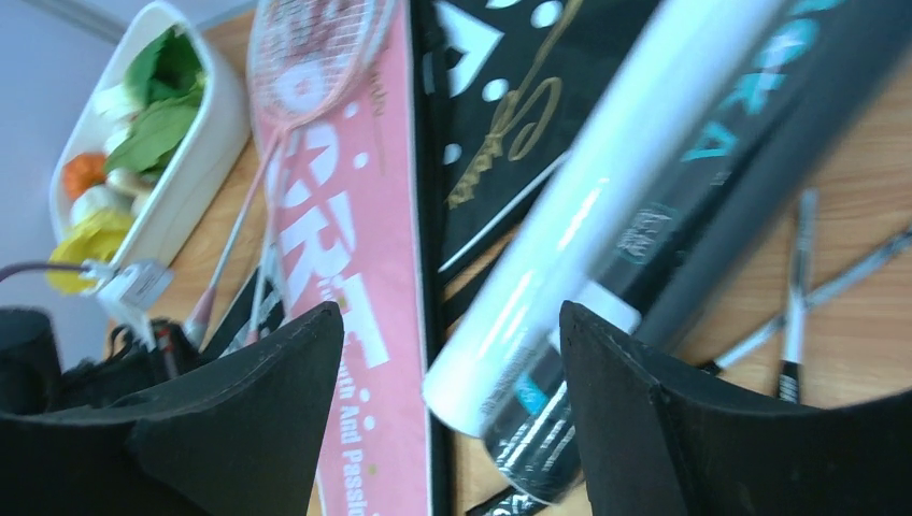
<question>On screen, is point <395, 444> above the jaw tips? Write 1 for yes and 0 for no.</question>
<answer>0</answer>
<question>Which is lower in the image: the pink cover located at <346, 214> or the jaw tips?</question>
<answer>the jaw tips</answer>
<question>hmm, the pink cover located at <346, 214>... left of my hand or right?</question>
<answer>left</answer>
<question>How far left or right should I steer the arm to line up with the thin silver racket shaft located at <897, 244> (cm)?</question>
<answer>right: 25.3</answer>
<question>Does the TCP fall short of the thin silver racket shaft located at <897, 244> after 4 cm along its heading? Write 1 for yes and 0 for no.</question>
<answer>1</answer>
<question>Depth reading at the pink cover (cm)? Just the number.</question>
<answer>43.9</answer>
